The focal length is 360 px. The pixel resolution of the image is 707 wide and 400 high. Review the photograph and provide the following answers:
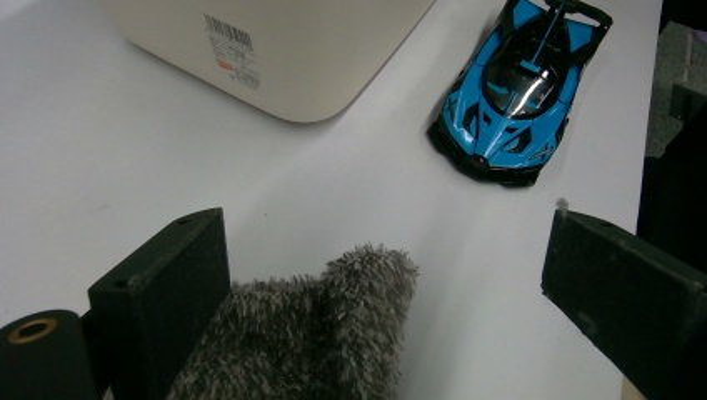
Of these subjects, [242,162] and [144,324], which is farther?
[242,162]

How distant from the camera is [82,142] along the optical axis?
19.9 cm

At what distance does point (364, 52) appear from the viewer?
19.3 cm

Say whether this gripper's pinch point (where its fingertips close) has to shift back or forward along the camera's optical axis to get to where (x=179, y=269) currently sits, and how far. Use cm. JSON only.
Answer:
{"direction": "back", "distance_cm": 4.1}

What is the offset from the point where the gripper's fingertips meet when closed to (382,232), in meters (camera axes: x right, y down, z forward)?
(0.005, 0.009, 0.073)

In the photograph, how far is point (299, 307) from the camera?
0.406 ft

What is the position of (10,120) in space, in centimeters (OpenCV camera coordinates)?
(-19.3, -4.5, 20.2)

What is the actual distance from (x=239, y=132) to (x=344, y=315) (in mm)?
140

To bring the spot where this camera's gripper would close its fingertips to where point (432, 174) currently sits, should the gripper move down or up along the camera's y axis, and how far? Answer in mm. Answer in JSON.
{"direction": "up", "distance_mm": 22}

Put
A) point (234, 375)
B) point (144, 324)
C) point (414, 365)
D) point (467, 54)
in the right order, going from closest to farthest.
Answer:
1. point (144, 324)
2. point (234, 375)
3. point (414, 365)
4. point (467, 54)

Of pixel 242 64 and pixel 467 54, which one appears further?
pixel 467 54

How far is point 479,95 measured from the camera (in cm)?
20.7

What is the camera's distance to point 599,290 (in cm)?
7.8

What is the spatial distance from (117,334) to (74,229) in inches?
5.92

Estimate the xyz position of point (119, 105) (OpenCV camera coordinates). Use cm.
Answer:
(-13.9, -5.6, 21.3)

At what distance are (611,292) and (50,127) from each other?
0.868 ft

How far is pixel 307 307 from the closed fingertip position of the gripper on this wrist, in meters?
0.04

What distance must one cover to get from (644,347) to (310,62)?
0.15m

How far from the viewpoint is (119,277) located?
6.3cm

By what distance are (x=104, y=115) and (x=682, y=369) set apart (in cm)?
26.1

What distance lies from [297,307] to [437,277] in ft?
0.27

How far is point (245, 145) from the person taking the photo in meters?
0.20

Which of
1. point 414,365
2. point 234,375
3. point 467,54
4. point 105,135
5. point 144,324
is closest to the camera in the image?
point 144,324

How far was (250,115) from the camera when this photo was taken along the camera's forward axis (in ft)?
0.71

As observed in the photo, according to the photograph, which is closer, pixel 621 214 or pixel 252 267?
pixel 252 267

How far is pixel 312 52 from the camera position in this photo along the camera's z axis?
0.524 ft

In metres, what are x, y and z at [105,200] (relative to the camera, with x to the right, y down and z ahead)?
(-0.127, 0.000, 0.184)
